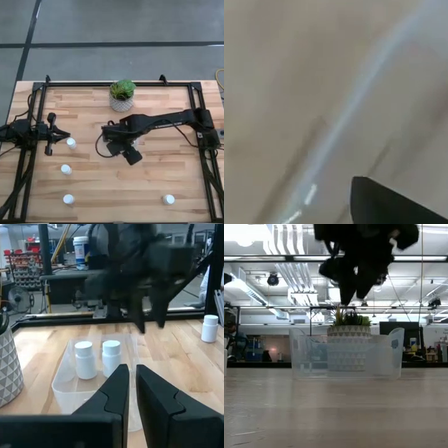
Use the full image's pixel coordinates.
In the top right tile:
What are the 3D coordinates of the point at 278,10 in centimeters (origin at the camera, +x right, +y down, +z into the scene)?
(-3.4, -5.9, 21.8)

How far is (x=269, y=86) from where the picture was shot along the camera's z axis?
220 millimetres

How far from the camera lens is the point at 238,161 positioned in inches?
8.66

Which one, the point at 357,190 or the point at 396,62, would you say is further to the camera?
the point at 396,62

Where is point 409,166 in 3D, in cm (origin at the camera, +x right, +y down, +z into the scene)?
(4.3, 3.3, 24.0)

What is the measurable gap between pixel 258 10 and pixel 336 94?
0.218ft

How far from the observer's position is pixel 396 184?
23.9 centimetres

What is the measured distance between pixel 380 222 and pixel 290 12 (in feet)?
0.52

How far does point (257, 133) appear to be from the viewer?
0.22 m

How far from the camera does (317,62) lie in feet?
0.74

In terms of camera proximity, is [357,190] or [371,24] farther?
[371,24]

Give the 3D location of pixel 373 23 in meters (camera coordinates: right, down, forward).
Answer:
(0.021, -0.051, 0.230)

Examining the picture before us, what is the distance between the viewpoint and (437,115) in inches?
9.48

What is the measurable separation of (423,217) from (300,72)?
153mm

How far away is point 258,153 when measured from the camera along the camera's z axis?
22.2 cm

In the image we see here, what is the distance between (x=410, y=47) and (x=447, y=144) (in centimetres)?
6.3

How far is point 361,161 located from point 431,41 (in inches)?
3.19

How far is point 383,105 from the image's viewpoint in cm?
23.4

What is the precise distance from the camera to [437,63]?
9.38 inches

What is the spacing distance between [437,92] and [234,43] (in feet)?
0.41

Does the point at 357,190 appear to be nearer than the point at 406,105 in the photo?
Yes
